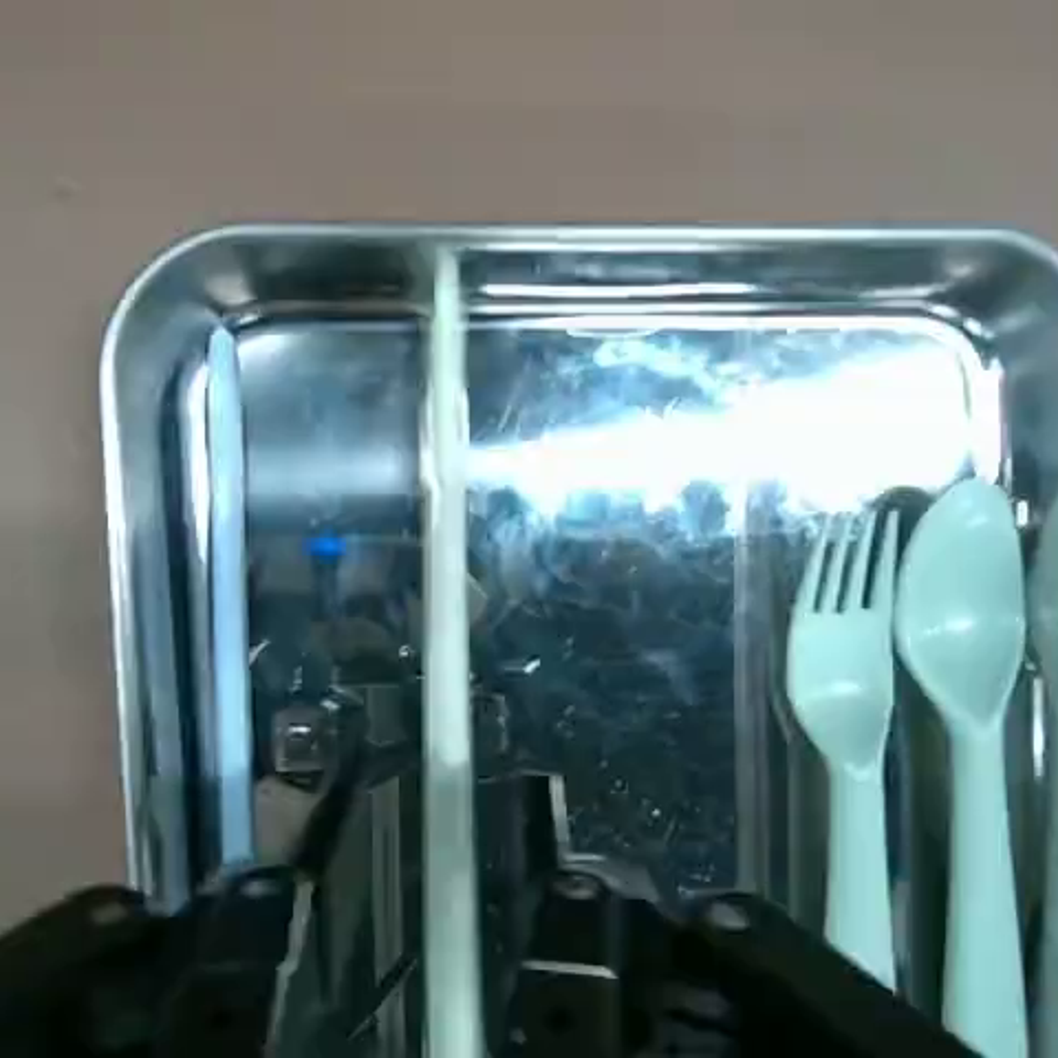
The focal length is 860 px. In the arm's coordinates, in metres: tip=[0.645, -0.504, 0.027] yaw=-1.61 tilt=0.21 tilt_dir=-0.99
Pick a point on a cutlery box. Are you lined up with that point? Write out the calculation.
Cutlery box: pixel (609, 241)
Where the gripper would land: (442, 809)
Gap right in the picture: about 0.033 m
Gap up in the picture: about 0.110 m
Picture right, in the arm's axes = (cos(yaw), sin(yaw)) = (cos(-1.61), sin(-1.61)) = (-0.039, -0.999)
Picture up, in the arm's axes = (-sin(yaw), cos(yaw)) = (0.999, -0.039)
Move = gap right * picture right + gap up * picture up = 0.033 * (-0.039, -0.999) + 0.110 * (0.999, -0.039) = (0.109, -0.037) m
New position = tip + move = (0.645, -0.504) + (0.109, -0.037) = (0.754, -0.541) m
Distance to move = sqrt(0.109^2 + (-0.037)^2) = 0.115 m
Lined up (within 0.02 m)? 0.115 >= 0.02, so no
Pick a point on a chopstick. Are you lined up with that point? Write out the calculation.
Chopstick: pixel (446, 483)
Where the gripper would land: (442, 809)
Gap right in the picture: about 0.002 m
Gap up in the picture: about 0.063 m
Picture right, in the arm's axes = (cos(yaw), sin(yaw)) = (cos(-1.61), sin(-1.61)) = (-0.039, -0.999)
Picture up, in the arm's axes = (-sin(yaw), cos(yaw)) = (0.999, -0.039)
Move = gap right * picture right + gap up * picture up = 0.002 * (-0.039, -0.999) + 0.063 * (0.999, -0.039) = (0.063, -0.004) m
New position = tip + move = (0.645, -0.504) + (0.063, -0.004) = (0.708, -0.508) m
Distance to move = sqrt(0.063^2 + (-0.004)^2) = 0.063 m
Lined up (within 0.02 m)? 0.063 >= 0.02, so no
